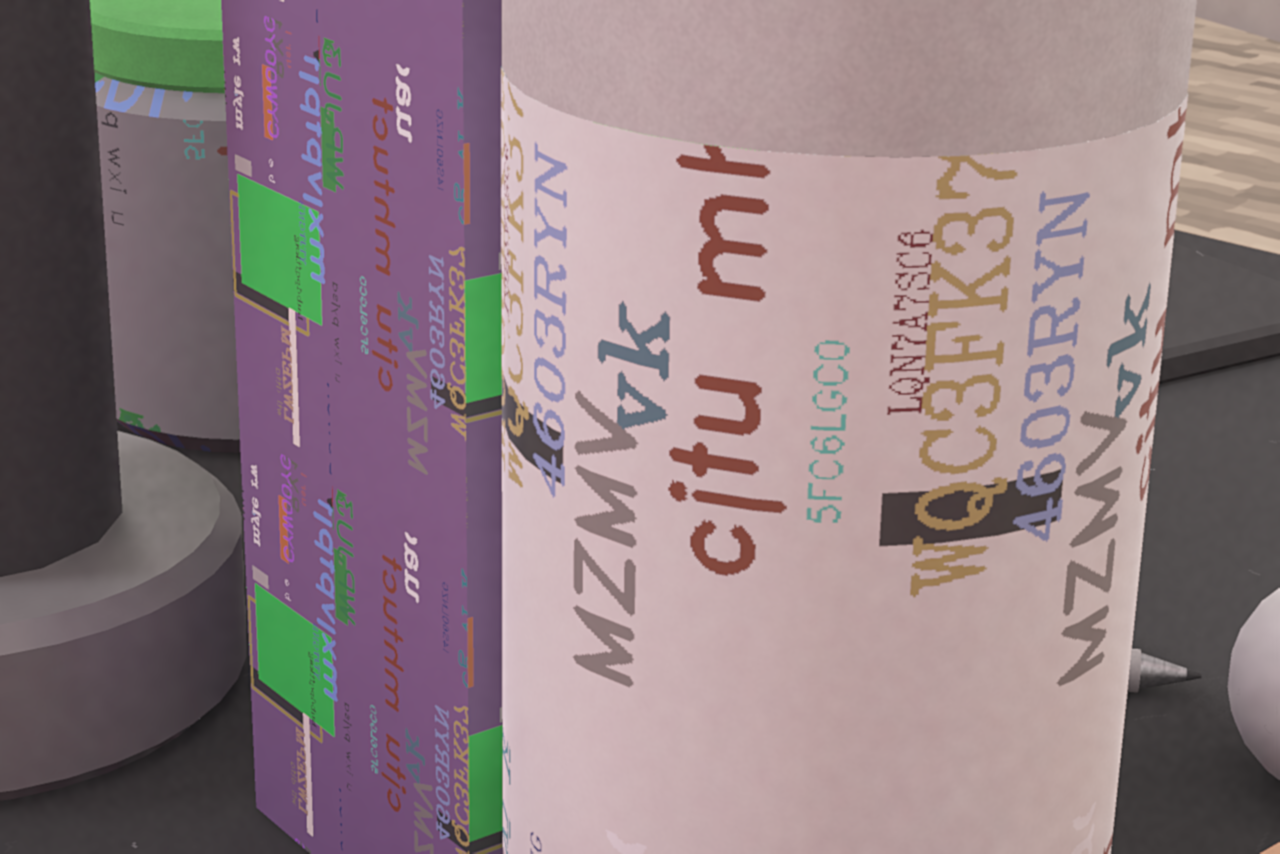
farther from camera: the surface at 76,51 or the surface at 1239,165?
The surface at 1239,165
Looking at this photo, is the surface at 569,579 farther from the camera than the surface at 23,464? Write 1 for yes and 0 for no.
0
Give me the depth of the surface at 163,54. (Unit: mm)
565mm
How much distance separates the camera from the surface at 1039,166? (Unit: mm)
283mm
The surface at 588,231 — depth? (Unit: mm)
295mm
